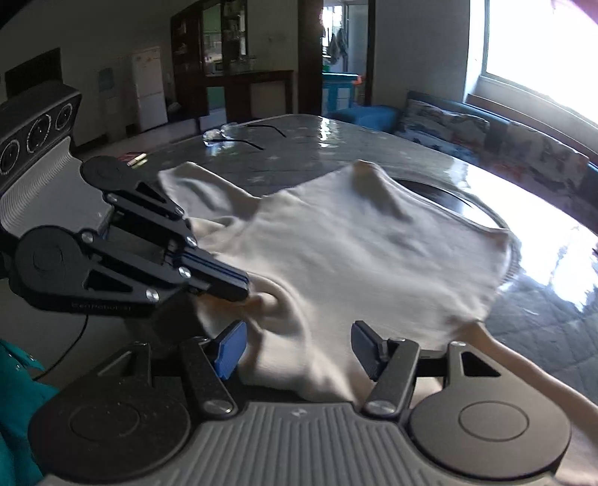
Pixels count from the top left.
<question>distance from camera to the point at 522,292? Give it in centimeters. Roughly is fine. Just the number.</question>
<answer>23</answer>
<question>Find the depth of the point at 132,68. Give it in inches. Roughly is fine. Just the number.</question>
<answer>116</answer>
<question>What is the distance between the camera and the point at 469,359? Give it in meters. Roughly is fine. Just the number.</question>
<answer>0.08</answer>
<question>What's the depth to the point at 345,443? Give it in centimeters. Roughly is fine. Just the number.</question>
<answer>4</answer>
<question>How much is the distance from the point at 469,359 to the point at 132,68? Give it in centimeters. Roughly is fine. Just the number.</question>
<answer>490</answer>
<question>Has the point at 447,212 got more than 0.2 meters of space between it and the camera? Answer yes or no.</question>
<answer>Yes</answer>
